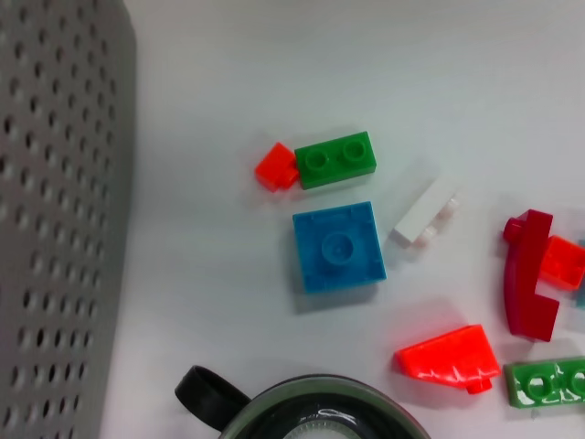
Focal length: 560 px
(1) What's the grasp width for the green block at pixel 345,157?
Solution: I'd put it at 1.6 cm.
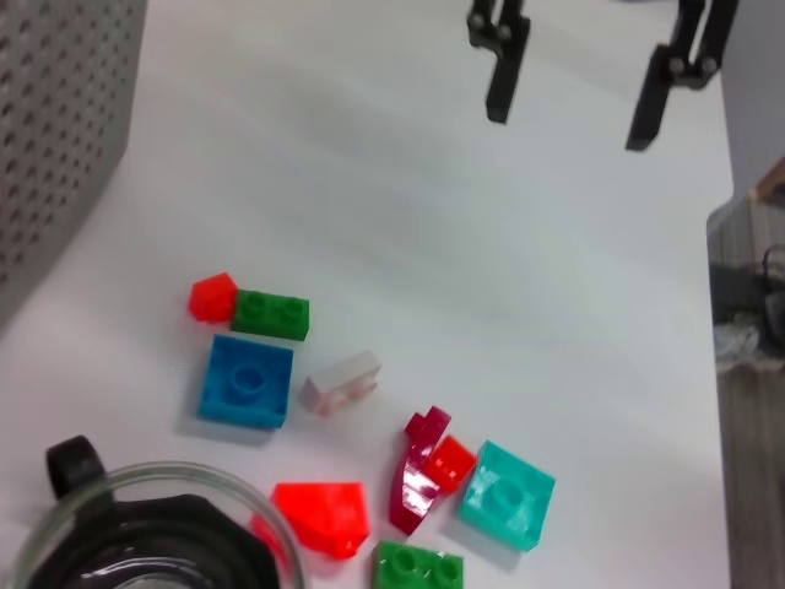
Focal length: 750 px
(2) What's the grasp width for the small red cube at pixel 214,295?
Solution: I'd put it at 1.8 cm.
